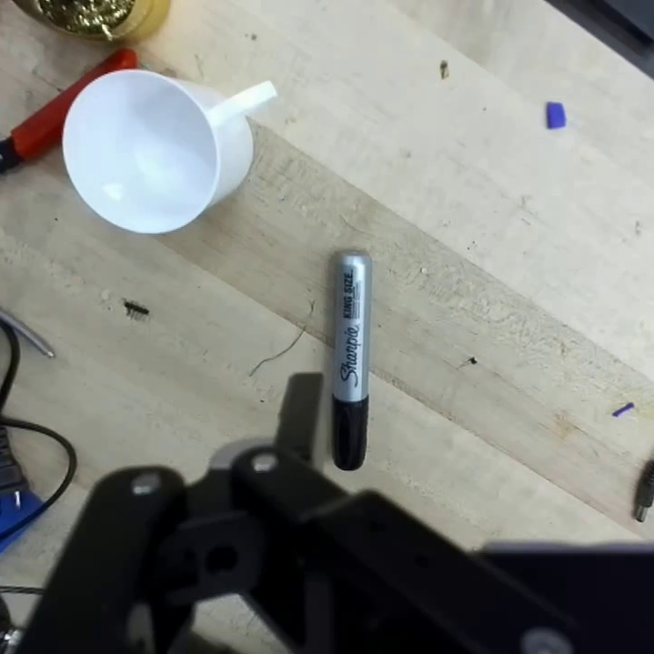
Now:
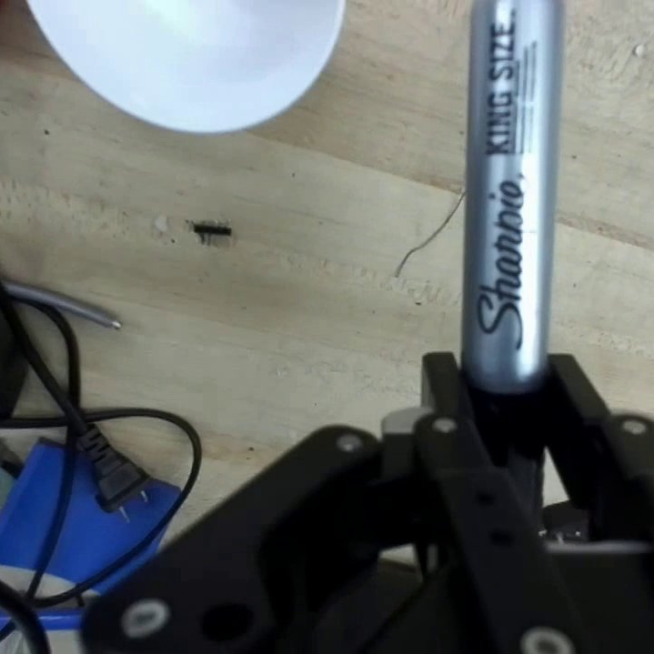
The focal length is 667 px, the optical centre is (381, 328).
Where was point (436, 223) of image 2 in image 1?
[284, 345]
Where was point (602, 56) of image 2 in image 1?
[401, 268]
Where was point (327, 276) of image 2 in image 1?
[203, 363]
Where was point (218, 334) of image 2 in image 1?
[118, 384]
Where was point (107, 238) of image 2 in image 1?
[67, 295]
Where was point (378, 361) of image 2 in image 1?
[225, 439]
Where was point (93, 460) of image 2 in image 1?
out of view
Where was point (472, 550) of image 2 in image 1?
on the gripper
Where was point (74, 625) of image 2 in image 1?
out of view
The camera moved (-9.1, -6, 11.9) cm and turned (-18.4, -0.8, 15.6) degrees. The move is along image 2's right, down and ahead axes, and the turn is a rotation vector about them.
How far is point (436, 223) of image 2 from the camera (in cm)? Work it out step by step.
Match in image 1: (284, 345)
Lens distortion: small
Corrected for the turn = (284, 345) rotated by (18.4, 0.8, -15.6) degrees = (268, 154)
Shift in x = 268 - 436 = -168 px
Pixels from centre = 268 - 381 = -113 px
Depth = (focal length · move right - pixels from centre · move ahead) / shift = (667 · (-9.1) - (-113) · 11.9) / (-168) = (-6069.7 - (-1344.7)) / (-168) = -4725 / (-168) = 28.1 cm
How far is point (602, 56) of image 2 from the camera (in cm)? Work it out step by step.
Match in image 1: (401, 268)
Lens distortion: small
Corrected for the turn = (401, 268) rotated by (18.4, 0.8, -15.6) degrees = (363, 35)
Shift in x = 363 - 602 = -239 px
Pixels from centre = 363 - 381 = -18 px
Depth = (focal length · move right - pixels from centre · move ahead) / shift = (667 · (-9.1) - (-18) · 11.9) / (-239) = (-6069.7 - (-214.2)) / (-239) = -5855.5 / (-239) = 24.5 cm
